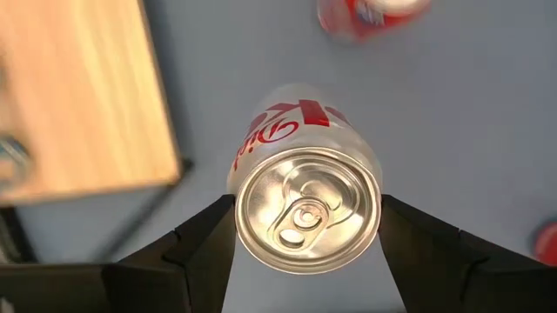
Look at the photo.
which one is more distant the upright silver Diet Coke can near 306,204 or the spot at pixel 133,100 the spot at pixel 133,100
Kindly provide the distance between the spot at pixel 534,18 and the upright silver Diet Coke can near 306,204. Just about 0.335 meters.
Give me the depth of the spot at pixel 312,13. The spot at pixel 312,13 sits about 0.273 meters away.
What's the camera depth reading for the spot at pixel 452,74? Its depth is about 0.286 meters.
